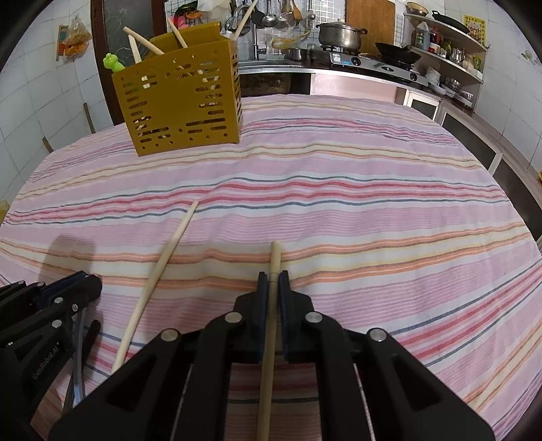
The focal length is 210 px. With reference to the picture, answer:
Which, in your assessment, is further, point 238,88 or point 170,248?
point 238,88

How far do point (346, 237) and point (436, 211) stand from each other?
10.9cm

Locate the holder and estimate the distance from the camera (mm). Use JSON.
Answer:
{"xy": [183, 102], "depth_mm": 198}

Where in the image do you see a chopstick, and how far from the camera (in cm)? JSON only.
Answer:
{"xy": [271, 326], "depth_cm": 10.5}

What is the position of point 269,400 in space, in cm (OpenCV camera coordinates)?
(-0.1, 8.9, 7.7)

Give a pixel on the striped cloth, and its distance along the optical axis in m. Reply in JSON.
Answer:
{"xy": [356, 204], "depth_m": 0.165}

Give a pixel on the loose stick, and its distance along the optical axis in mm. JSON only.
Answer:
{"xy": [159, 271], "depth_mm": 128}

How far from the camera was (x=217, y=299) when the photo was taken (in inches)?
4.61

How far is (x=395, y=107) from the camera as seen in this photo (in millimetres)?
345

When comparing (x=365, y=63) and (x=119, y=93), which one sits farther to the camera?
(x=365, y=63)

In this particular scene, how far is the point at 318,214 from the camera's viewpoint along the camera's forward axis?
158 mm

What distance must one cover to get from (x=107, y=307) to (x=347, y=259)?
17.5cm

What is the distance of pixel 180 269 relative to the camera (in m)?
0.13

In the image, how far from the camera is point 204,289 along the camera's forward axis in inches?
4.78

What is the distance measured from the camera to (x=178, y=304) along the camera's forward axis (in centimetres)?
11.4

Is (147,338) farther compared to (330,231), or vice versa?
(330,231)

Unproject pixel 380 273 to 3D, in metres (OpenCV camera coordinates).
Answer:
(0.073, 0.034, 0.124)

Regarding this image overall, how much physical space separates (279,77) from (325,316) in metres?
1.08

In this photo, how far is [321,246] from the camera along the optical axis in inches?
5.51

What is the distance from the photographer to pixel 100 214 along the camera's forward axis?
167 mm

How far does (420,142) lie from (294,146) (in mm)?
216
